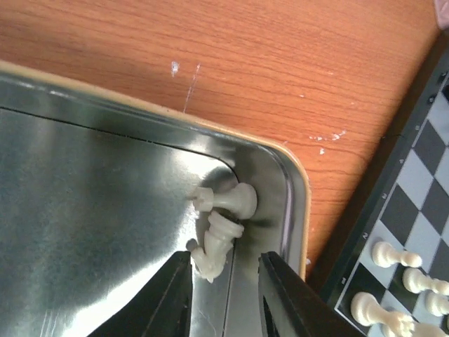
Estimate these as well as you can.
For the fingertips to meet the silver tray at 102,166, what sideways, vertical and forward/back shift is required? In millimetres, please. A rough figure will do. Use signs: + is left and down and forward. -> (56, -21, 40)
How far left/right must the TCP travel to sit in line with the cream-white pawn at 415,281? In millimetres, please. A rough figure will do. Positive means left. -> -124
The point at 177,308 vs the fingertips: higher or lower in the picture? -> lower
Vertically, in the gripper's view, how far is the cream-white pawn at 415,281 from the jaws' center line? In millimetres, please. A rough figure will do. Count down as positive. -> 69
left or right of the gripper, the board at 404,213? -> right
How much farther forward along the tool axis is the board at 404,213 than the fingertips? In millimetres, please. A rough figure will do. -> 87
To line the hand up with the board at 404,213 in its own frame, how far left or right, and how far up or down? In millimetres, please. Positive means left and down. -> (-123, 35)
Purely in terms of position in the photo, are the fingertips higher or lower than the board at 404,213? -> lower
